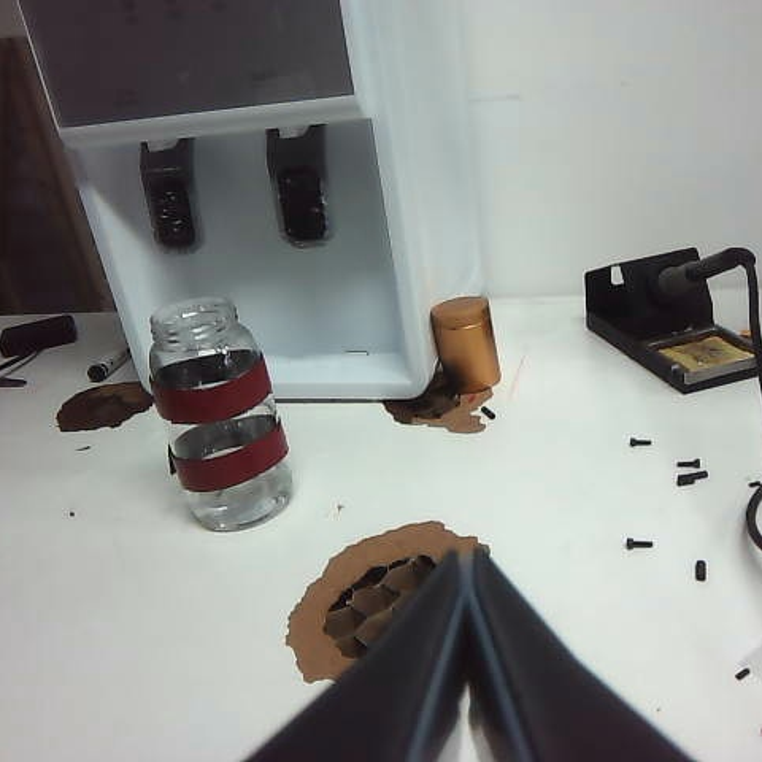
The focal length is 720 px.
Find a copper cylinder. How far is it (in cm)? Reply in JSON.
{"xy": [462, 321], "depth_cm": 55.7}
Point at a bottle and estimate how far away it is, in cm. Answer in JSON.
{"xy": [215, 404], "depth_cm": 39.6}
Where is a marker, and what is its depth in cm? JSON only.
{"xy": [110, 364], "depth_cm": 70.4}
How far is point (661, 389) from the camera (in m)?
0.54
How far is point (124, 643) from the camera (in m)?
0.36
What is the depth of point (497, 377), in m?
0.59
